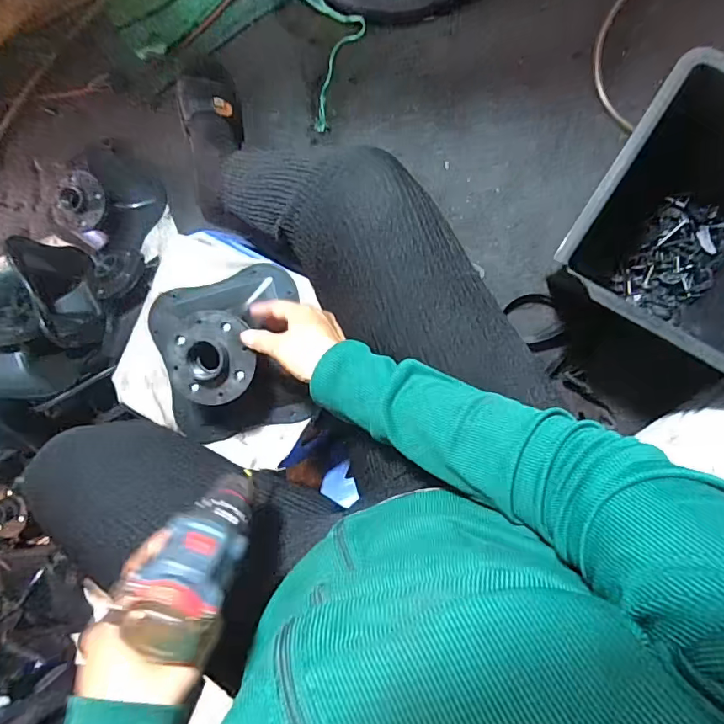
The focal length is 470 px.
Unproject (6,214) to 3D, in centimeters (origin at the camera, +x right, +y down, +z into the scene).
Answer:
(-67.1, -27.9, 89.3)

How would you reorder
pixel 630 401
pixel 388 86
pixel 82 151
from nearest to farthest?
1. pixel 630 401
2. pixel 388 86
3. pixel 82 151

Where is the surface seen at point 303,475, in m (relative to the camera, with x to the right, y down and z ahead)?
(-0.103, 0.199, 0.834)

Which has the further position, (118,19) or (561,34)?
(118,19)

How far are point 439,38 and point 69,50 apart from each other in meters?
0.63

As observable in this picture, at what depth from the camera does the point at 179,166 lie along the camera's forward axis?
0.81m

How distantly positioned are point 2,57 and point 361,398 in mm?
936

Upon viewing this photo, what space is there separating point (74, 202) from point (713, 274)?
3.204ft

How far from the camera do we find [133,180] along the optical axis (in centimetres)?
83.2

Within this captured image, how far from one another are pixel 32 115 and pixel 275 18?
1.530 feet

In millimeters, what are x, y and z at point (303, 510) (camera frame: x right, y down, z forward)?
(-62, 158, 505)

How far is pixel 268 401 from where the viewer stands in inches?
22.12

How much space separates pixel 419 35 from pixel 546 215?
0.36m

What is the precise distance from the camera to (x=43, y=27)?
2.664 ft

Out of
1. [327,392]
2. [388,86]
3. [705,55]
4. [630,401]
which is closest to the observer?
[327,392]

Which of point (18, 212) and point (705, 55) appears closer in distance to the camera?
point (705, 55)

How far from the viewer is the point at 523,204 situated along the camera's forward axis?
0.74 meters

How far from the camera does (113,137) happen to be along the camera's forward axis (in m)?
0.84

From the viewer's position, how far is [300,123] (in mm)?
799

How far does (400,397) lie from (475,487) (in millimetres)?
87

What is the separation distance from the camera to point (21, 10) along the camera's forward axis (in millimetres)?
809

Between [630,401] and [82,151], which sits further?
[82,151]

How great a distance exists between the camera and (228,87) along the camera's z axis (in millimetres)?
788
